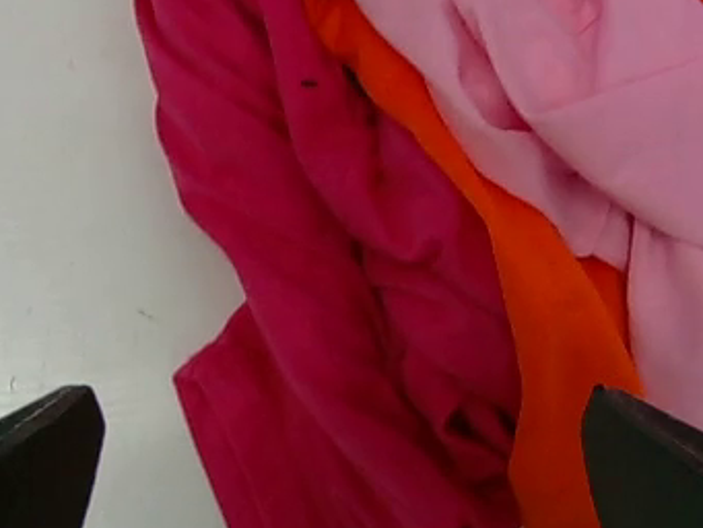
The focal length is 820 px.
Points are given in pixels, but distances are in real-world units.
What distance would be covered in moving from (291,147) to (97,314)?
0.096m

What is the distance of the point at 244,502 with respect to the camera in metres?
0.289

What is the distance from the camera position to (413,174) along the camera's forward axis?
279 millimetres

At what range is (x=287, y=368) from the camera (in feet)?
0.970

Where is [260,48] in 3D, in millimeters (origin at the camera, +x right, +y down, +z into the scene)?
(-33, -78, 296)

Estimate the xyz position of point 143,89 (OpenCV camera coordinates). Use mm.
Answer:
(-83, -70, 326)

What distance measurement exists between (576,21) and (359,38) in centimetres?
7.5

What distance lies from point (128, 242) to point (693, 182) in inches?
7.98

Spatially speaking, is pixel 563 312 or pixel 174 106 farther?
pixel 174 106

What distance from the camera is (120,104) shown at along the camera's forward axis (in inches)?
12.68

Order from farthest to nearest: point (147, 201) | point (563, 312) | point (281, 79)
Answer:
point (147, 201) > point (281, 79) > point (563, 312)

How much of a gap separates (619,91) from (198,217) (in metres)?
0.150

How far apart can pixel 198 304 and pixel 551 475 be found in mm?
144

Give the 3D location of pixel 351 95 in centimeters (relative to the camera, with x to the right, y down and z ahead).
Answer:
(0.0, -6.1, 29.7)

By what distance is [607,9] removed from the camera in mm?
278

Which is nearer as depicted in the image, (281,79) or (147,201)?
(281,79)

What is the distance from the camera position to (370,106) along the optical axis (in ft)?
0.979

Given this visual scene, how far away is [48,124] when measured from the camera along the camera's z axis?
0.313 metres

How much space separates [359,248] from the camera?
0.302 metres

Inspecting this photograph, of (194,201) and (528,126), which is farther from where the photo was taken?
(194,201)

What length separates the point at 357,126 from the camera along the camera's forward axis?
0.291m

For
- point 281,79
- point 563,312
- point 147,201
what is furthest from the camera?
point 147,201

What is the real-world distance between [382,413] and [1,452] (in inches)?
7.93
